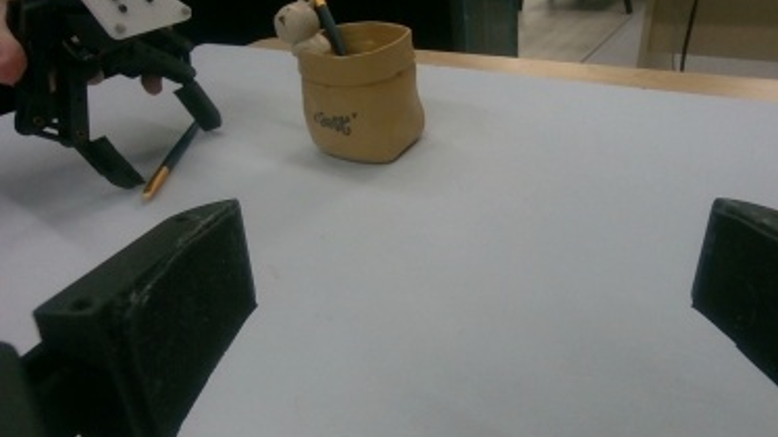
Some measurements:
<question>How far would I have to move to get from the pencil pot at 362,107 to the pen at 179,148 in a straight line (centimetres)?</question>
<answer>~18.0 cm</answer>
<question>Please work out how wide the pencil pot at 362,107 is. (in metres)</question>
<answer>It measures about 0.075 m.</answer>
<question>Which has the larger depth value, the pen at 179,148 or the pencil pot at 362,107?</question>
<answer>The pen is the farther one.</answer>
